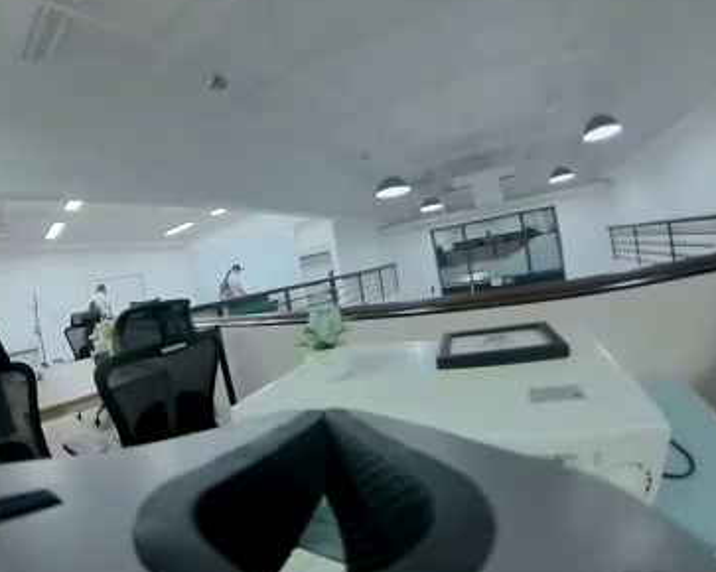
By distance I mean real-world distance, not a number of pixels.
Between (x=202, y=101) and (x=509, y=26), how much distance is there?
3603 mm

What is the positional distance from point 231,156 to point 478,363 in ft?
12.162

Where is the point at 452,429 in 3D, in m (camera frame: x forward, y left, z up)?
(0.236, -0.080, -0.119)

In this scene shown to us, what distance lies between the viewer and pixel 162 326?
0.910 m

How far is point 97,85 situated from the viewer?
1.737 metres

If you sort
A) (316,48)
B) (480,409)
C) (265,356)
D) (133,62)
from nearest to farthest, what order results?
(480,409) < (265,356) < (133,62) < (316,48)

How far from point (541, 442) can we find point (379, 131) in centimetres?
504.5

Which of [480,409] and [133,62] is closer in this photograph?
[480,409]

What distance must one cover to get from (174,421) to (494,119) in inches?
224.05

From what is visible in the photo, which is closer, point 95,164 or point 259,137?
point 95,164

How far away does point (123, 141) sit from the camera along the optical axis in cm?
209.0

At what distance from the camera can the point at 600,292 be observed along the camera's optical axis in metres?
0.662

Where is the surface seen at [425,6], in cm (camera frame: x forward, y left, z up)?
(219.2, -72.8, 270.1)

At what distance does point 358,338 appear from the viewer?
0.961m

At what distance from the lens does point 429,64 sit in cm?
304.7

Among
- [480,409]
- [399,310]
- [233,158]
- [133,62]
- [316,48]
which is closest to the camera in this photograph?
[480,409]

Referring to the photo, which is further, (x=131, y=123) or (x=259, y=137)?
(x=259, y=137)

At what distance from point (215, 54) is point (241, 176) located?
147.9cm

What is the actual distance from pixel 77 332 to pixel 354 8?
4.400 meters

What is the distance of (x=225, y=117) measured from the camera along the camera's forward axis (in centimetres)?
302.3

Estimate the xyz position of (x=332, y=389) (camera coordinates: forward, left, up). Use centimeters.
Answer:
(35.3, 3.0, -12.6)

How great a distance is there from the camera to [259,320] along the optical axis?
1148 millimetres

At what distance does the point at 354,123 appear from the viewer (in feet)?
13.585
